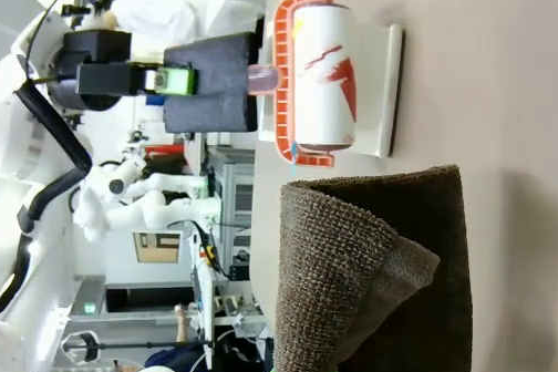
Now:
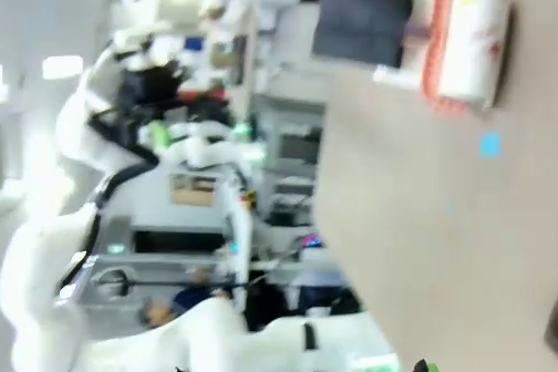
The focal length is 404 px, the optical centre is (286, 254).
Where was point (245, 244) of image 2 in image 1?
[208, 300]
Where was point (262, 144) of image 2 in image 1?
[217, 198]
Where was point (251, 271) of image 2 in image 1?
[217, 328]
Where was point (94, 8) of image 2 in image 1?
hidden
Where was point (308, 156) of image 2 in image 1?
hidden
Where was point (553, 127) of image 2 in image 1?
hidden
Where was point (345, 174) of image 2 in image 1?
[269, 234]
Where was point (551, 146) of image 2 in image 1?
hidden
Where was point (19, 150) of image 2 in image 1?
out of view
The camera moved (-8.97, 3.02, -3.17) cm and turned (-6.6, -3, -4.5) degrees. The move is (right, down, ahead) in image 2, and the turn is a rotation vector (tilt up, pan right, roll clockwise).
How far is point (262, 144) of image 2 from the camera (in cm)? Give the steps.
Same point in image 1: (217, 198)
Lens distortion: small
Without the rotation = (217, 198) rotated by (6.6, 3, 4.5) degrees = (244, 146)
Disparity in x = 244 - 262 = -18 px
Pixels from centre = 244 - 286 = -42 px
Depth = (focal length * move right - pixels from centre * move ahead) / disparity = (404 * (-8.97) - (-42) * (-3.17)) / (-18) = (-3623.88 - 133.14) / (-18) = -3757.02 / (-18) = 208.7 cm
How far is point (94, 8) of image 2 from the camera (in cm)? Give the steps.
Same point in image 1: hidden, so can't triangulate
Estimated depth ≈ 393.1 cm
